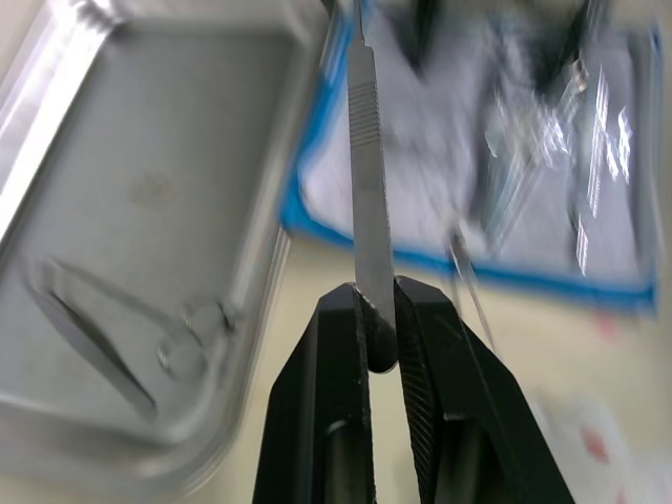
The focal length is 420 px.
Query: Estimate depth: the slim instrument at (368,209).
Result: 11.0 centimetres
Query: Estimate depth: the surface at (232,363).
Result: 20.6 centimetres
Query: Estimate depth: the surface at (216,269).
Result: 22.6 centimetres
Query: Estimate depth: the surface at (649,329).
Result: 18.6 centimetres
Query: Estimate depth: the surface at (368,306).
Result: 9.4 centimetres
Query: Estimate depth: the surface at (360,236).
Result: 10.6 centimetres
